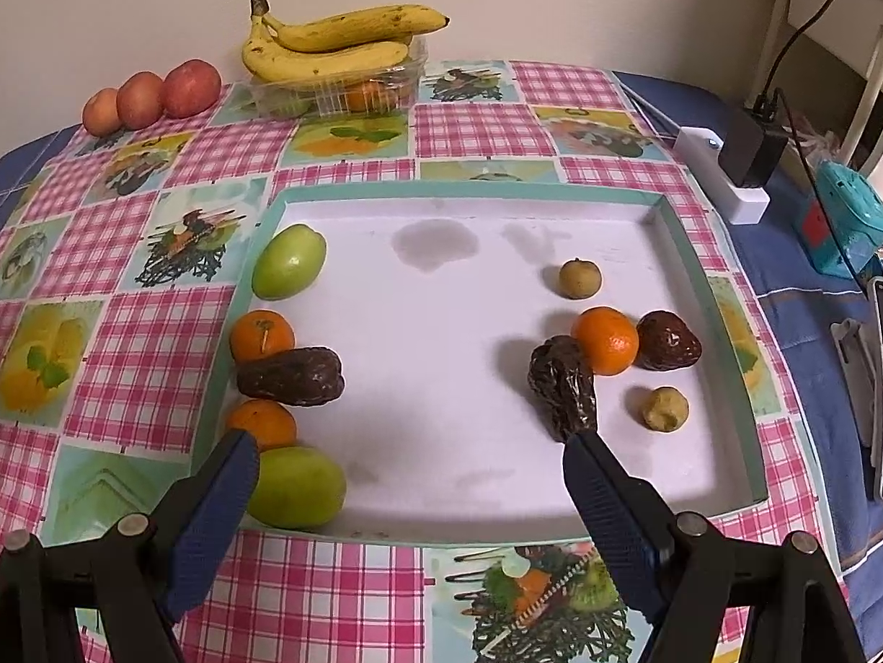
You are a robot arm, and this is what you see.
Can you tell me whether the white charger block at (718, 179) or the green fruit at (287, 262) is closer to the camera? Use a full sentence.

Of the two, the white charger block at (718, 179) and the green fruit at (287, 262), the one nearest the camera is the green fruit.

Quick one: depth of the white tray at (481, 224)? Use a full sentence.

Relative to the camera, the white tray at (481, 224) sits at a depth of 31 cm.

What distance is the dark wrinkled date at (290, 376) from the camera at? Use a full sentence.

In camera coordinates, the dark wrinkled date at (290, 376) has a depth of 21 cm.

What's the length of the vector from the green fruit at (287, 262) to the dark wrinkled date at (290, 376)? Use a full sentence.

The 3D distance between the green fruit at (287, 262) and the dark wrinkled date at (290, 376) comes to 8 cm.

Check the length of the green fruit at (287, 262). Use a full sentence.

Judging from the image, the green fruit at (287, 262) is about 5 cm long.

